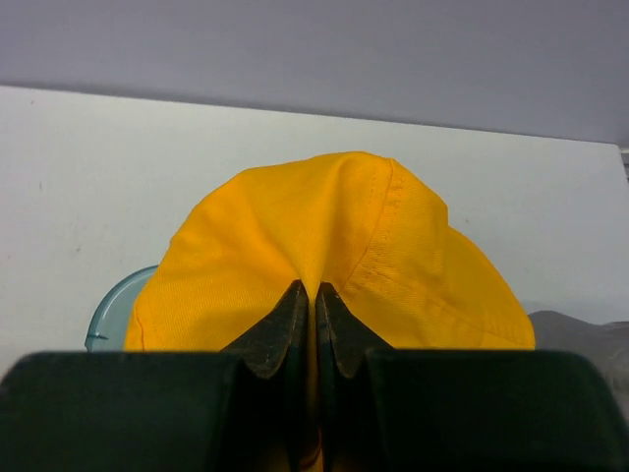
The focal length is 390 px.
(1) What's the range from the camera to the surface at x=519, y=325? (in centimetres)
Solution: 16.7 centimetres
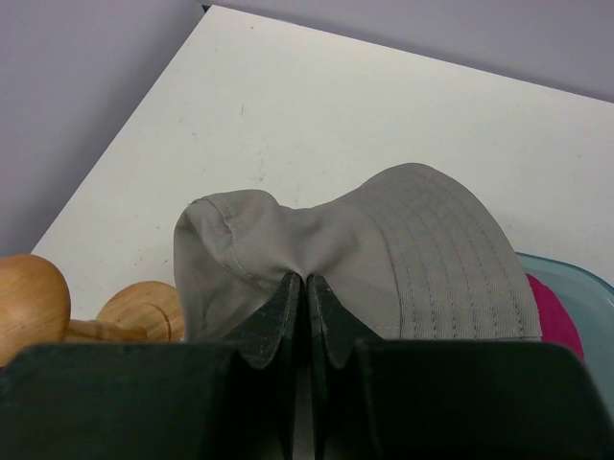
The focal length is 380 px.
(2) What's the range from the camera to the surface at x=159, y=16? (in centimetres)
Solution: 68.5 centimetres
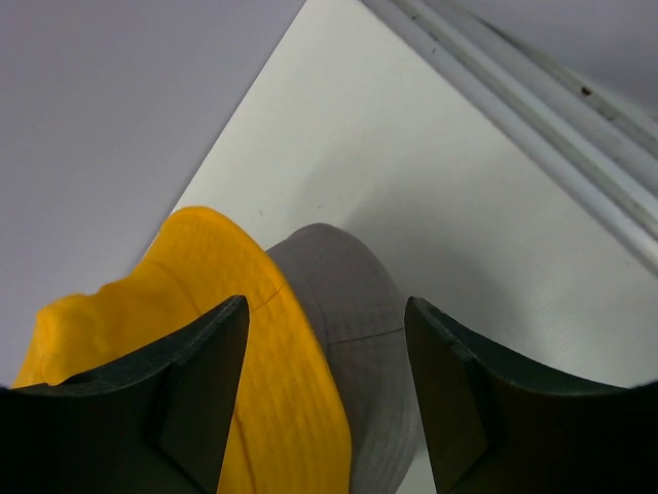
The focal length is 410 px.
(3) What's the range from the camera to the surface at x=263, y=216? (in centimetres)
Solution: 51.5 centimetres
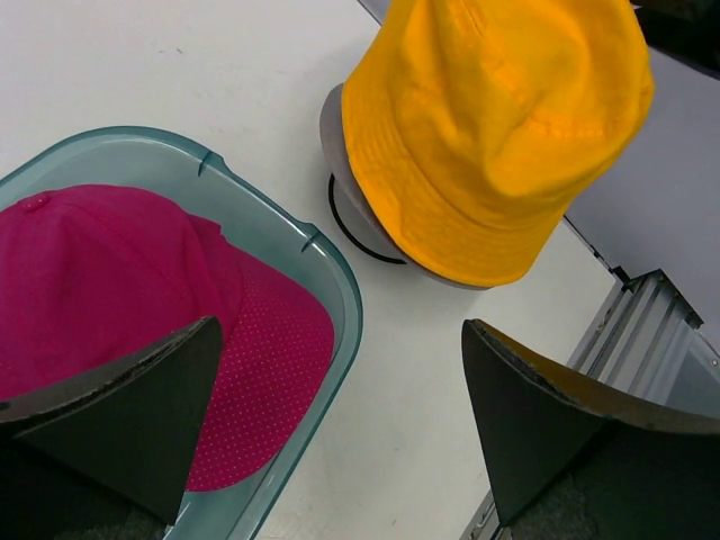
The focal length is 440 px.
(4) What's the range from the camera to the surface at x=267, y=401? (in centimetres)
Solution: 27.4 centimetres
